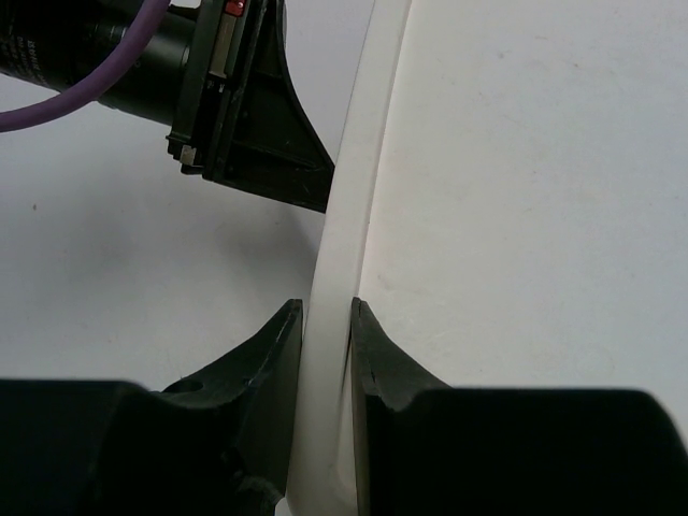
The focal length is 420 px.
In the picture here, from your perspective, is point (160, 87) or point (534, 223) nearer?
point (534, 223)

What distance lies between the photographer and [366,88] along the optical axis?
0.578 feet

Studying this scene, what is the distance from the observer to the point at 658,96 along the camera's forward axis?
7.83 inches

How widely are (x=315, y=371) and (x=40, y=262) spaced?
429 millimetres

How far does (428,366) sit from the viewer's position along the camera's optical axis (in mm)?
154

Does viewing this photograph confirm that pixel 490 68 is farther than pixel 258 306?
No

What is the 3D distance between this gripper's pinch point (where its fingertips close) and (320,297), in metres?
0.009

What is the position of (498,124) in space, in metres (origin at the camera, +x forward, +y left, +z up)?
(0.186, -0.068, 0.062)

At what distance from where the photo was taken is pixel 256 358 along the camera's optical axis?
0.092m

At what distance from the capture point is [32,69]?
0.209m

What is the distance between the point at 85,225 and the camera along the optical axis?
444 mm

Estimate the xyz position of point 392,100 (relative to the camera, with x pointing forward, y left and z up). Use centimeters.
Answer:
(18.3, -2.1, 7.2)

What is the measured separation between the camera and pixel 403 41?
192 millimetres

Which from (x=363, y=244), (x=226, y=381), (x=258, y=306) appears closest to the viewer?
(x=226, y=381)

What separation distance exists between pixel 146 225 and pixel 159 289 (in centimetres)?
7.5

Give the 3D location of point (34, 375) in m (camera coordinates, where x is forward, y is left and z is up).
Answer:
(0.392, 0.292, -0.105)

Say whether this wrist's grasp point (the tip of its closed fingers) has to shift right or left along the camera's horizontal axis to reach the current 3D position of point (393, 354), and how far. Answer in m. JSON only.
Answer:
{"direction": "right", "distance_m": 0.018}

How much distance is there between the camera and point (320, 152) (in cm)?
22.7

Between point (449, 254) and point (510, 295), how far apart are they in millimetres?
28

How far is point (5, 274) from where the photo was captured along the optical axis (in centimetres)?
42.9

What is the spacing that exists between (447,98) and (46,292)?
0.430 m

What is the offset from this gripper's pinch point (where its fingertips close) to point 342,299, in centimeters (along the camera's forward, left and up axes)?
(-0.6, -0.6, 0.5)

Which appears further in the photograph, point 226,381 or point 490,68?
point 490,68

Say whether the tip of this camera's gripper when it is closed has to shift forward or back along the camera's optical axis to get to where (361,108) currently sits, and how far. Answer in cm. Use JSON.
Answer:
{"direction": "forward", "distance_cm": 2.3}

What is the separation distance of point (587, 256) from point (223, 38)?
0.192m

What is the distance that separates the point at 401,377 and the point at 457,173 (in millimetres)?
119

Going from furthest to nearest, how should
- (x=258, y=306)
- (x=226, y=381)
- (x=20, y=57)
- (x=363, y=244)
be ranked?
(x=258, y=306)
(x=20, y=57)
(x=363, y=244)
(x=226, y=381)
